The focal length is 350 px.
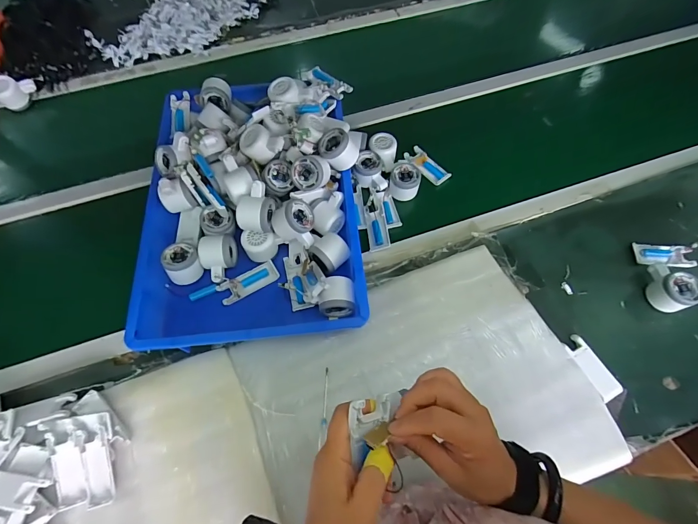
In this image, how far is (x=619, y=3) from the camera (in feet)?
3.85

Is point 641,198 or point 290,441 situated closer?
point 290,441

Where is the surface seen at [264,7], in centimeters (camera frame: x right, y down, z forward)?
(-23.7, -71.8, 98.6)

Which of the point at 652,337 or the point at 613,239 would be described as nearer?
the point at 652,337

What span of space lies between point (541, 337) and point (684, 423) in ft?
0.75

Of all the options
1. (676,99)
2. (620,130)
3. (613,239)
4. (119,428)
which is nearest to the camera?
(119,428)

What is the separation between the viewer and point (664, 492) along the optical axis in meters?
1.11

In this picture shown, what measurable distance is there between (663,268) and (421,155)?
1.562 ft

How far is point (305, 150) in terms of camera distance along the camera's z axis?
2.014 ft

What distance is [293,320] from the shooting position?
592mm

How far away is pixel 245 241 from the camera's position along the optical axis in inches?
23.94

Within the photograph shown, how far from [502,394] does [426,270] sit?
9.20 inches

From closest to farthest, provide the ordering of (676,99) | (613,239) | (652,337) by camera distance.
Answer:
1. (652,337)
2. (613,239)
3. (676,99)

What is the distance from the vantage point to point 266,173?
613 mm

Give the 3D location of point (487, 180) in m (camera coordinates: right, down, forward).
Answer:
(0.401, -0.234, 1.008)

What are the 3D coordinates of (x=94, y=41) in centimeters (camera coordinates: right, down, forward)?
(-65.8, -57.0, 90.3)

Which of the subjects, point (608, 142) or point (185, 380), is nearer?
point (185, 380)

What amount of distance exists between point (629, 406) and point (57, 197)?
1.10 m

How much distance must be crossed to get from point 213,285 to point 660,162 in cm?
89.6

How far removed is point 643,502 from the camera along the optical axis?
3.502 feet

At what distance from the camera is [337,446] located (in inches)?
11.36

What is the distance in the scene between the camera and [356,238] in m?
0.58

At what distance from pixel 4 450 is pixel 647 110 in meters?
1.78
